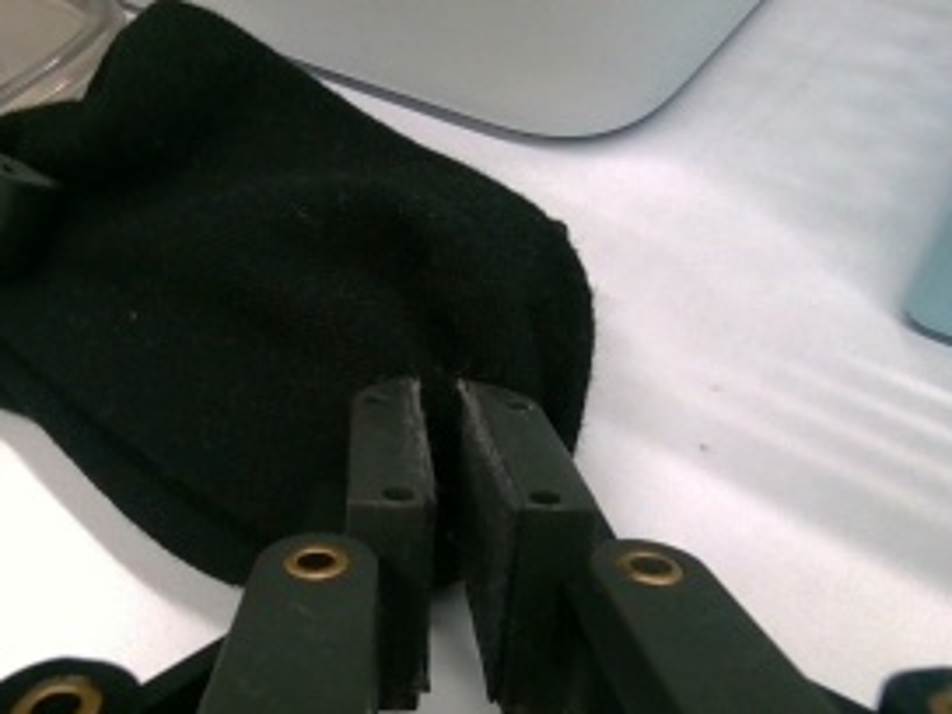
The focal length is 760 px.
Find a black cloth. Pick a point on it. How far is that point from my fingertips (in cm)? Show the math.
Where the fingertips would meet: pixel (436, 464), depth ≈ 11.2 cm
Black cloth: pixel (288, 260), depth ≈ 12.1 cm
Forward = object depth - fingertip depth = 12.1 - 11.2 = 0.9 cm
Right of the fingertips ≈ -2.3 cm
Down from the fingertips ≈ -3.2 cm
Straight-line distance = sqrt(forward^2 + right^2 + down^2) = sqrt(0.9^2 + (-2.3)^2 + (-3.2)^2) = 4.0 cm
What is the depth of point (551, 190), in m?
0.168
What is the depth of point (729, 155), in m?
0.168
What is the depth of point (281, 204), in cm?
12.3
